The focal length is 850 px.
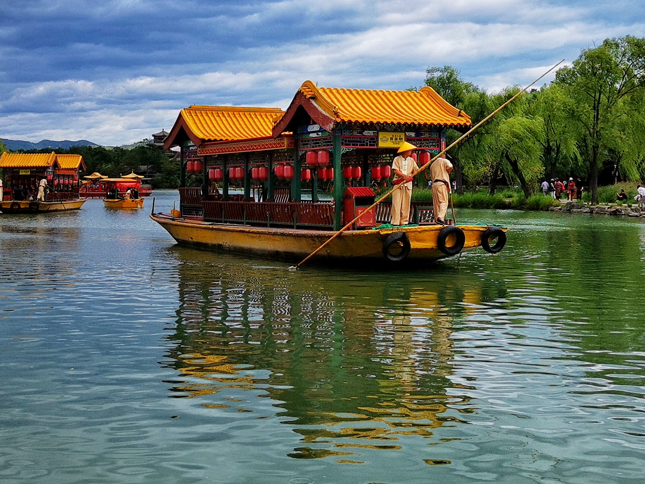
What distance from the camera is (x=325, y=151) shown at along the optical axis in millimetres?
23856

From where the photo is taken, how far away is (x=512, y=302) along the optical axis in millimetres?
16555

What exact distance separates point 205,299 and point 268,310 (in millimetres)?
2140

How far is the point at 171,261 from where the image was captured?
26235mm

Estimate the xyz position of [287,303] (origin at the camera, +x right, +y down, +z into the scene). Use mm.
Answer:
(-673, 1145, 16605)

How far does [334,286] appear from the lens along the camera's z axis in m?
19.3

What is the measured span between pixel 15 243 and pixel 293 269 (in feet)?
51.8

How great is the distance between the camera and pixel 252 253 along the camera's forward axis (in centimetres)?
2671

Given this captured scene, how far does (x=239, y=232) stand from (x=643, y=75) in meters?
35.4

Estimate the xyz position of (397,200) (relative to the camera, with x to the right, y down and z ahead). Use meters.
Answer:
(1.91, -1.09, 22.00)

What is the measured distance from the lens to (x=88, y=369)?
10542 mm

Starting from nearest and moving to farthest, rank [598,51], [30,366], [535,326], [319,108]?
[30,366] → [535,326] → [319,108] → [598,51]

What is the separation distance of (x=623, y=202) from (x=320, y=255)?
132 ft

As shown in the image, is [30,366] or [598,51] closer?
[30,366]

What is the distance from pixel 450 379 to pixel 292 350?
2646 millimetres

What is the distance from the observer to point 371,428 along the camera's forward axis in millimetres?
8065

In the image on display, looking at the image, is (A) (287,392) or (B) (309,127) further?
(B) (309,127)

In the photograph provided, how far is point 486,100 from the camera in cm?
6324

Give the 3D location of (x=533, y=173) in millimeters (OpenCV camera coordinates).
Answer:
(15102, -4981, 61073)

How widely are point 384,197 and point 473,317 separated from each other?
7.97 meters

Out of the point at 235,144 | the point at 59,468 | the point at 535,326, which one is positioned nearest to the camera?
the point at 59,468

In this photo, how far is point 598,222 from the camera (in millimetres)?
44145

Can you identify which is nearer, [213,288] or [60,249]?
[213,288]
